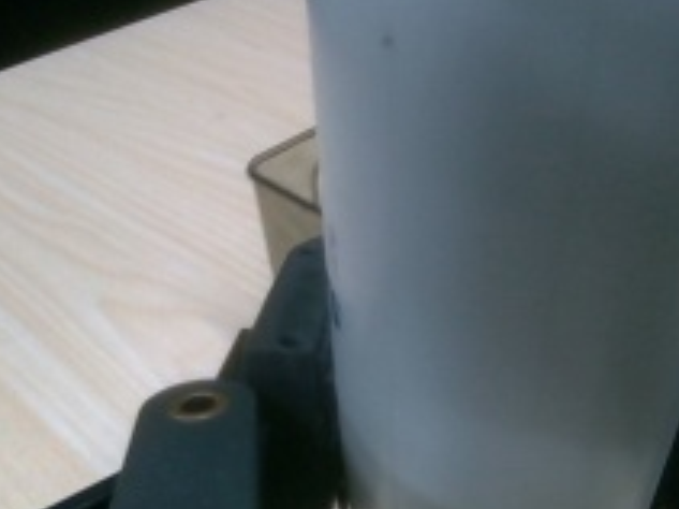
[request] Report the point-to-point distance between the surface at <519, 449> and the surface at <159, 446>. No need to be exact.
[reply] Approximately 32 mm.
[request] Report the point-to-point distance between the surface at <94, 413> and the surface at <596, 240>. No need to be exact.
[reply] Approximately 269 mm.
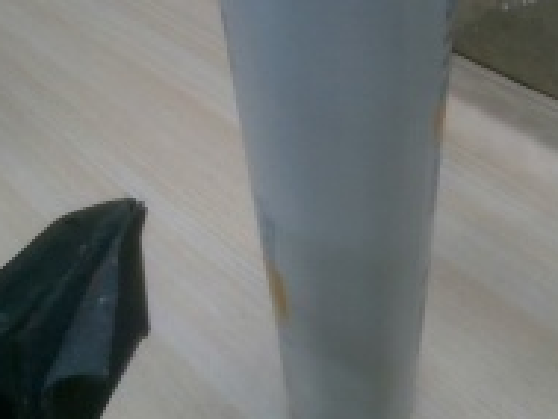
[request] Report the point-to-point distance between the surface at <556, 163> and the white tube @ <338, 131>. No need to be exact.
[reply] Approximately 166 mm.
[request] Report the point-to-point distance between the surface at <60, 264> and the surface at <532, 101>. No need to be exact.
[reply] Approximately 227 mm.
